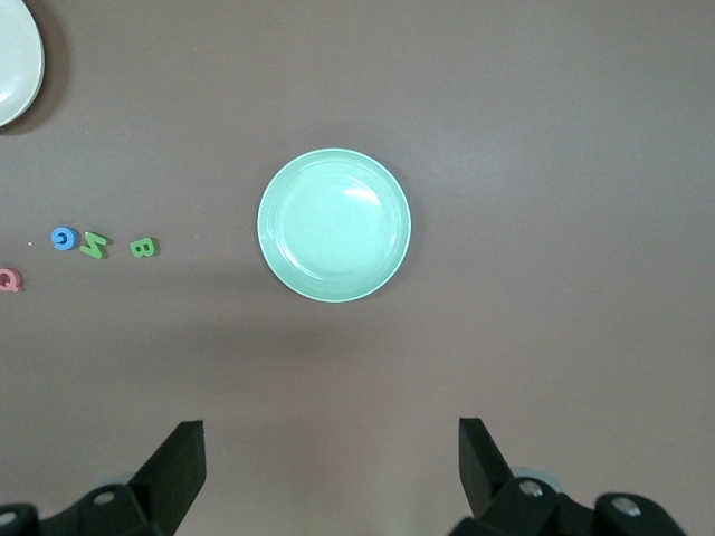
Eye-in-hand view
The distance separating the green plate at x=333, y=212 from the fingertips is 43.7 cm.
